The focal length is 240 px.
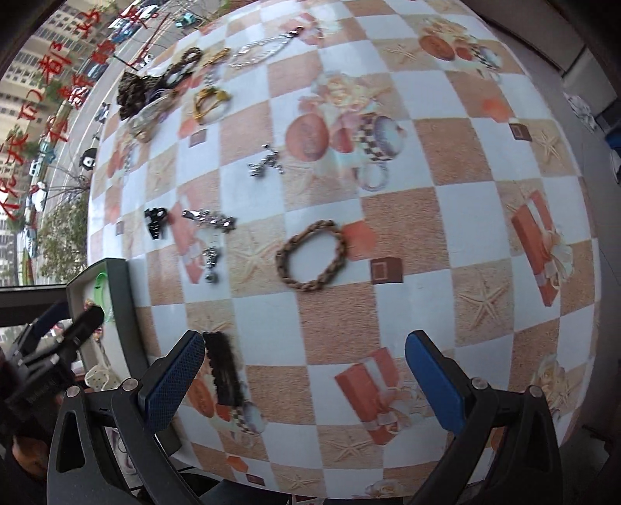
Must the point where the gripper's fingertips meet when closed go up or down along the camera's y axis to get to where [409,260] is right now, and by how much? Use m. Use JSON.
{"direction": "up", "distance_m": 0.040}

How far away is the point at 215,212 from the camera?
22.3cm

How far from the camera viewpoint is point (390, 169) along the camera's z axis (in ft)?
0.579

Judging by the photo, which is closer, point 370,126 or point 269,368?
point 370,126

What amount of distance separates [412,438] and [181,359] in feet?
0.710

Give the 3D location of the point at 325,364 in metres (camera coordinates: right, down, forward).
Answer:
(0.018, 0.085, 0.192)

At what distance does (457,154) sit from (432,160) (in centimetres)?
2.6

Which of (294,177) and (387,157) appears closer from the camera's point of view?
(387,157)

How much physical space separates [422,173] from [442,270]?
0.266 ft

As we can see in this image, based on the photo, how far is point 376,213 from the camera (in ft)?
0.593

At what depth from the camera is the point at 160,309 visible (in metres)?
0.246

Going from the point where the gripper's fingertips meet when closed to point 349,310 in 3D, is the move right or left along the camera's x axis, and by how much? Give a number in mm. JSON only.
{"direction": "right", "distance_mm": 35}

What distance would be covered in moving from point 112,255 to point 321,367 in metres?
0.335

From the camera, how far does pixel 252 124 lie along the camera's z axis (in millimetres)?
213

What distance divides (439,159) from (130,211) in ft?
1.228

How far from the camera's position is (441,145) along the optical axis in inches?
6.39

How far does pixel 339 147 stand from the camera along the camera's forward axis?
0.189 metres

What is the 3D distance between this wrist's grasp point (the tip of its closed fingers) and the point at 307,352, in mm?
77

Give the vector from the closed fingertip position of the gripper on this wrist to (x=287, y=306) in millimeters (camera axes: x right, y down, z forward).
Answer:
(-15, -1, 72)

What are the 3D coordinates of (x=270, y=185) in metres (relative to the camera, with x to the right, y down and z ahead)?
(-0.031, -0.072, 0.206)

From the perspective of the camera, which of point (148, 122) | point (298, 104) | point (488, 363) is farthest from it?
point (148, 122)

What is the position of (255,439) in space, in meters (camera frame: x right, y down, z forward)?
(-0.054, 0.194, 0.212)

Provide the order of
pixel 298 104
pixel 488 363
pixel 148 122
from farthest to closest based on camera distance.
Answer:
1. pixel 148 122
2. pixel 298 104
3. pixel 488 363

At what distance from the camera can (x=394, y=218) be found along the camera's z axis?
17.6cm

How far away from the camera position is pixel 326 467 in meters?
0.188

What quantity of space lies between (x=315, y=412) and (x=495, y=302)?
0.189 m

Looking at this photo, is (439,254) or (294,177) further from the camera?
(294,177)
